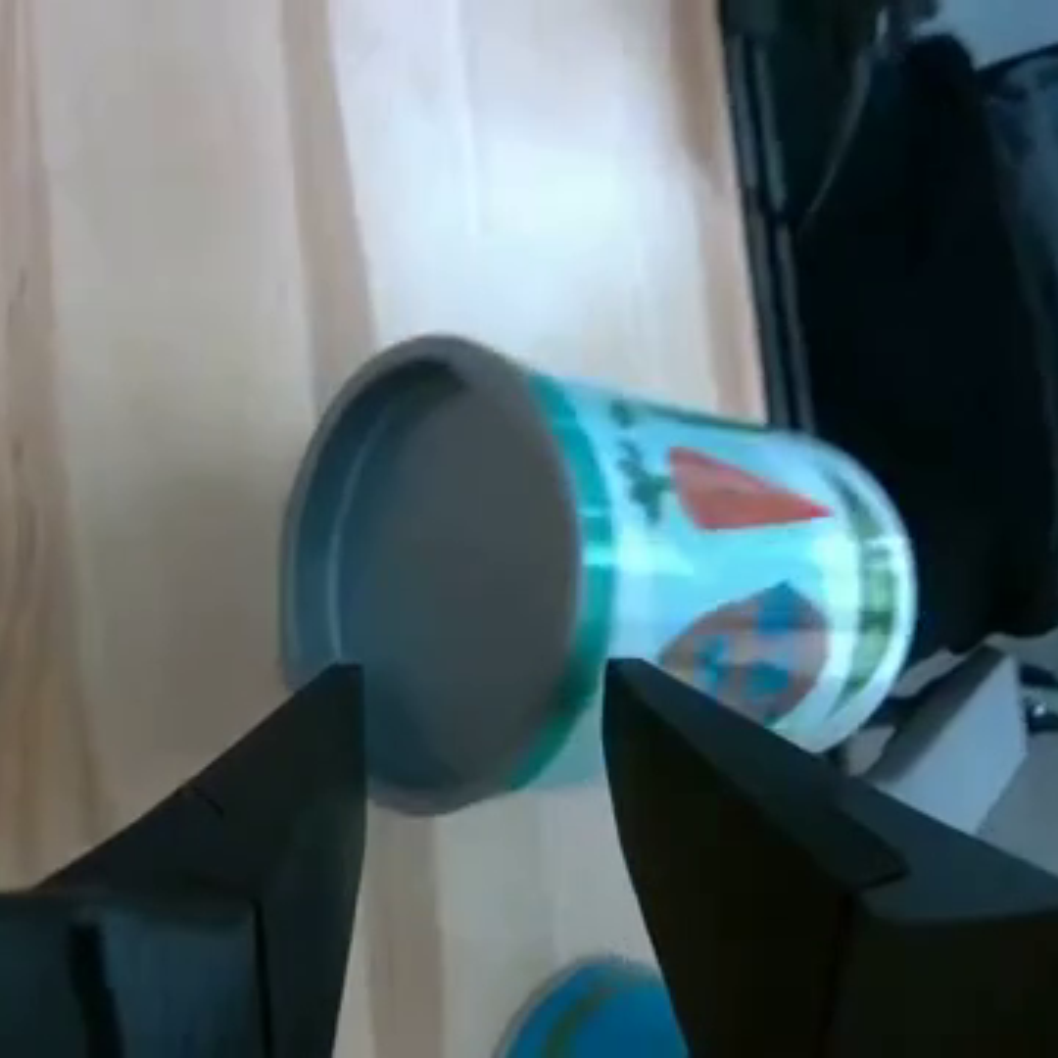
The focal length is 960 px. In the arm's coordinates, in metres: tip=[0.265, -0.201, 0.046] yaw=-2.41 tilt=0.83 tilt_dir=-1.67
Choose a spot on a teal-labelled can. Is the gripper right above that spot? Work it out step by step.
Teal-labelled can: pixel (624, 559)
Where the gripper would land: (485, 705)
Gap right in the picture ≈ 0.010 m
Gap up in the picture ≈ 0.017 m
Picture right, in the arm's axes = (cos(yaw), sin(yaw)) = (cos(-2.41), sin(-2.41)) = (-0.744, -0.668)
Picture up, in the arm's axes = (-sin(yaw), cos(yaw)) = (0.668, -0.744)
Move = gap right × picture right + gap up × picture up = 0.010 × (-0.744, -0.668) + 0.017 × (0.668, -0.744) = (0.004, -0.019) m
Target = tip + move = (0.265, -0.201) + (0.004, -0.019) = (0.269, -0.220) m
Distance to move = √(0.004² + (-0.019)²) = 0.019 m
Lined up (within 0.02 m)? 0.019 < 0.02, so yes
